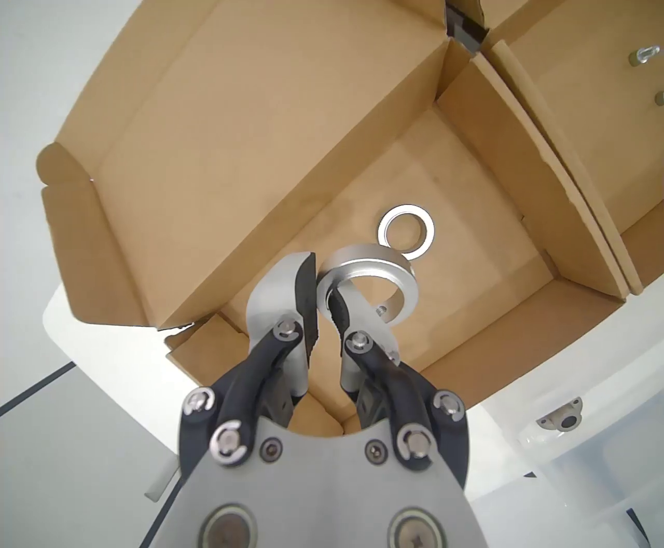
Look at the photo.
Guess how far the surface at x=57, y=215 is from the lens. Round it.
Maybe 22 centimetres.

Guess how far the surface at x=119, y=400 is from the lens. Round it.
Maybe 34 centimetres.

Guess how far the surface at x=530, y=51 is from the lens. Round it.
Maybe 18 centimetres.

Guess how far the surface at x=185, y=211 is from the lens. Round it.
Maybe 21 centimetres.

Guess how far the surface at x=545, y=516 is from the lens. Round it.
Maybe 30 centimetres.

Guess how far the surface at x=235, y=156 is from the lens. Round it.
Maybe 19 centimetres.

